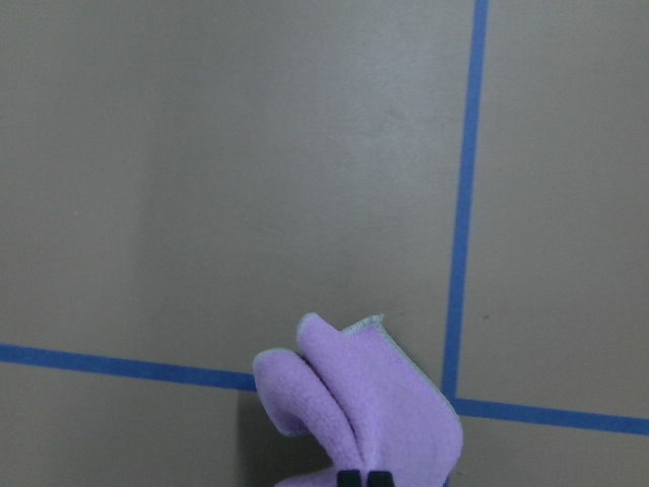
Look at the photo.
1. The spot at (282, 358) from the spot at (211, 246), distance, in millimetres? Format: JSON
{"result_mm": 110}
2. What distance separates the spot at (80, 447) from the spot at (142, 341), in millimetres? Format: JSON
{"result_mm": 71}
3. Tell me the distance between the spot at (438, 163) and the spot at (225, 345). Give it in millimetres. Format: JSON
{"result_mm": 190}
4. Which is farther away in this picture, the spot at (349, 65) or the spot at (282, 358)? Format: JSON
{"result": "spot at (349, 65)"}
